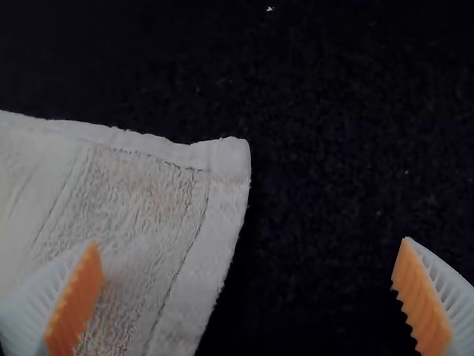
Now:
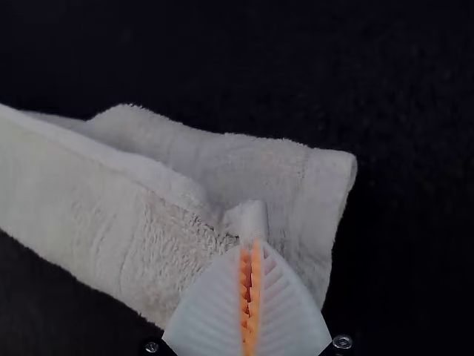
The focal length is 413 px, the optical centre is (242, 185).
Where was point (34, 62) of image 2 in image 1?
out of view
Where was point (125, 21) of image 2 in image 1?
out of view
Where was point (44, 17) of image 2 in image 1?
out of view
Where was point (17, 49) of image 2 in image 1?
out of view
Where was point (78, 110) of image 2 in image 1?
out of view
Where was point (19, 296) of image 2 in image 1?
out of view
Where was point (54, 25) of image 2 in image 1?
out of view
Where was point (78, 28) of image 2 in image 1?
out of view
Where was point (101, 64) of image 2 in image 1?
out of view
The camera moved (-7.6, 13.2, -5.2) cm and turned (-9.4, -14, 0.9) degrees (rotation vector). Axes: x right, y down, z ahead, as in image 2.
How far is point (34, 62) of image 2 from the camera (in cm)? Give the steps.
Same point in image 1: out of view, so can't triangulate
Estimated depth ≈ 33.0 cm
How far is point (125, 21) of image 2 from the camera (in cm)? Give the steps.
Same point in image 1: out of view, so can't triangulate
Estimated depth ≈ 27.3 cm
